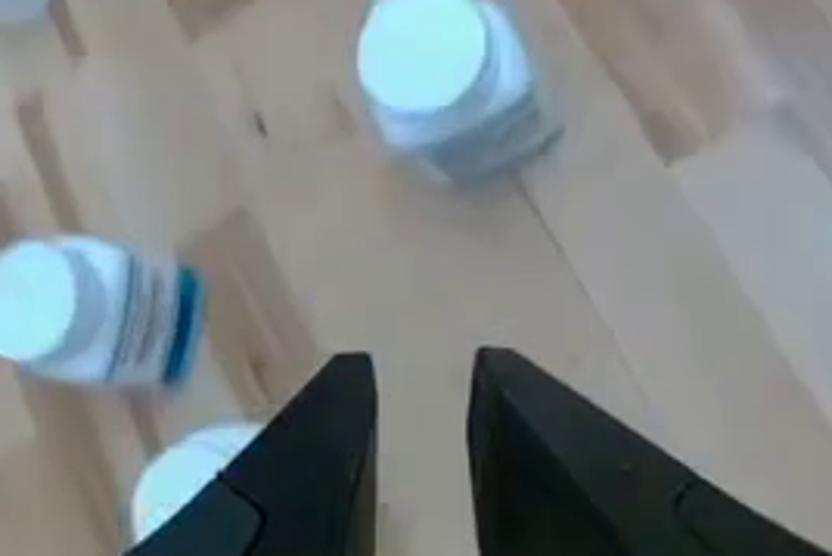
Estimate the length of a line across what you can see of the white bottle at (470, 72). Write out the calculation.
True size ~ 5.0 cm
Opposite edges: (374, 112), (527, 50)
Size in pixels = sqrt((527 - 374)**2 + (112 - 50)**2) = 165 px
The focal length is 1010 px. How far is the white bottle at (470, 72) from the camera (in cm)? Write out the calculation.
Distance from the camera = focal length * true size / size in pixels = 1010 * 5.0 / 165 = 30.6 cm
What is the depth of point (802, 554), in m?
0.06
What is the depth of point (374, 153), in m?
0.38
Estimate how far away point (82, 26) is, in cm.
44.5
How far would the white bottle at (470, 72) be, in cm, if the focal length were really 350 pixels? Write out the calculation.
Distance from the camera = focal length * true size / size in pixels = 350 * 5.0 / 165 = 10.6 cm
